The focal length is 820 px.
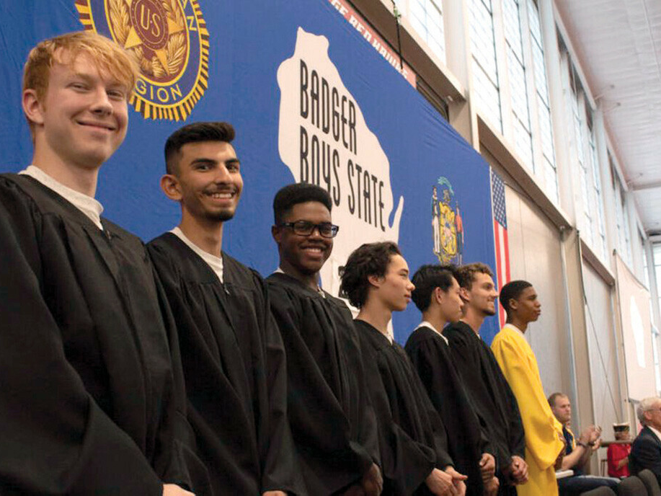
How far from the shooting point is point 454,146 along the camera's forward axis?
698cm

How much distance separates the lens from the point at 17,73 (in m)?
2.62

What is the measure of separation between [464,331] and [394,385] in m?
1.07

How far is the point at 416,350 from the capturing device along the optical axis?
3870 mm

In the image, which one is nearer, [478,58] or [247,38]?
[247,38]

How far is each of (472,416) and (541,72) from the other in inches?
470

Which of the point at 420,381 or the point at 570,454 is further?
the point at 570,454

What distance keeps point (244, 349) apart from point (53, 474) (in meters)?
0.91

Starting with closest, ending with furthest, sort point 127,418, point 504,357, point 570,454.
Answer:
point 127,418
point 504,357
point 570,454

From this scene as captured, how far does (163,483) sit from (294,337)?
990 mm

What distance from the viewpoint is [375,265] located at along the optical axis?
355 cm

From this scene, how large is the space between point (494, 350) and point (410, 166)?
1700 millimetres

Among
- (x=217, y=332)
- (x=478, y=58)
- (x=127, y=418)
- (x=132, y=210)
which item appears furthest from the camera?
(x=478, y=58)

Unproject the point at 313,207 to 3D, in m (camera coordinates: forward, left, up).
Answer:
(3.00, 0.06, 0.15)

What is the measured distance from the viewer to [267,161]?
411 centimetres

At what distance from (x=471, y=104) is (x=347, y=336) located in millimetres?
6231

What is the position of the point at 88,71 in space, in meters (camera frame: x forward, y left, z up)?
(1.88, 0.56, 0.41)

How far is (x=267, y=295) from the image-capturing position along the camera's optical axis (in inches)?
100

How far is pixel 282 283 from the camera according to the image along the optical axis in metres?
2.86

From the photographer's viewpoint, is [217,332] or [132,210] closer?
[217,332]

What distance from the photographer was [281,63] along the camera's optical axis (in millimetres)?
4337

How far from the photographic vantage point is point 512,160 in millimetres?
10720

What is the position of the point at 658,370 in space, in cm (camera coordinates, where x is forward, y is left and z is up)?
(2527, -1003, -376)
